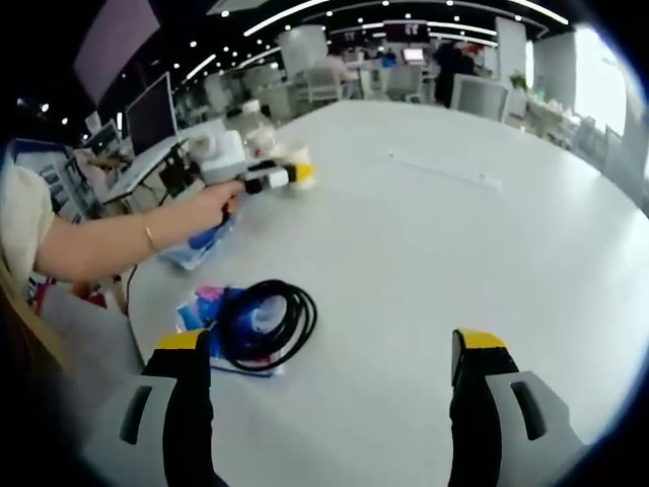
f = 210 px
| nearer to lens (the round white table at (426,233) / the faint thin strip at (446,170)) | The round white table. |
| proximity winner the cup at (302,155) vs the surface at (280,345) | The surface at (280,345). |
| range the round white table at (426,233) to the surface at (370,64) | 3964 mm. |
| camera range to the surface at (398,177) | 362 mm. |
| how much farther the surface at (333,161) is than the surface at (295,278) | 189 mm. |
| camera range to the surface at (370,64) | 2751 mm. |
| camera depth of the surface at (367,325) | 198 mm. |
